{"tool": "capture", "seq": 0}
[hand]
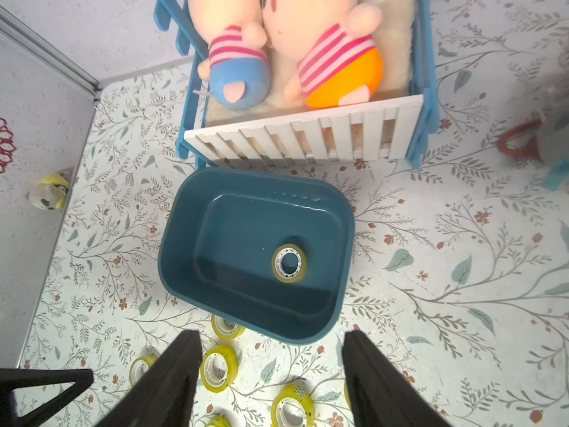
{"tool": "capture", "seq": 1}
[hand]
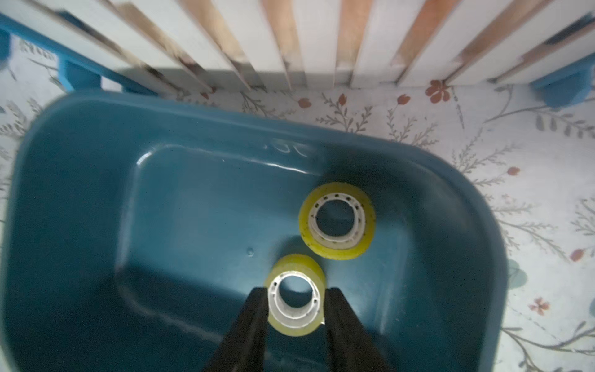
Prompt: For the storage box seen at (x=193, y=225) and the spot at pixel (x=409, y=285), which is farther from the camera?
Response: the storage box seen at (x=193, y=225)

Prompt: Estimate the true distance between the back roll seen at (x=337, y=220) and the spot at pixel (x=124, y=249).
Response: 17.8 cm

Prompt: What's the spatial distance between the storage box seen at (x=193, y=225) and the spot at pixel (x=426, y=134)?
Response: 18.7 cm

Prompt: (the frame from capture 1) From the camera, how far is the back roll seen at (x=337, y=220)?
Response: 15.2 cm

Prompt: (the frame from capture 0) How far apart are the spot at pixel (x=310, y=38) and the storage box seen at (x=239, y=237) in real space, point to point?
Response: 25.1 cm

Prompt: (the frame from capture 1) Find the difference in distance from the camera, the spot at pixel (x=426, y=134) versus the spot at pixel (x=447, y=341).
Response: 4.2 cm

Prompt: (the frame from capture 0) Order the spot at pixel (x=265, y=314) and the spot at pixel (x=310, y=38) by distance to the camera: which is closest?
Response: the spot at pixel (x=310, y=38)

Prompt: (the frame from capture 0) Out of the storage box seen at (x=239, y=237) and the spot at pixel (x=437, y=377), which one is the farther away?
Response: the storage box seen at (x=239, y=237)

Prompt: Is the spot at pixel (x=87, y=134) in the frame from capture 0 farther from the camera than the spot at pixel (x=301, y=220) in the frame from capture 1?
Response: yes

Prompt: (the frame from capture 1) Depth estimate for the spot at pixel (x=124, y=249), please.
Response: 17.5 cm

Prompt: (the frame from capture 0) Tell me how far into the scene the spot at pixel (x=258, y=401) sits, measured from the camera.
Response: 30.3 cm

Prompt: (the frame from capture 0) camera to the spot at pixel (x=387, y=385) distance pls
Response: 7.0 cm

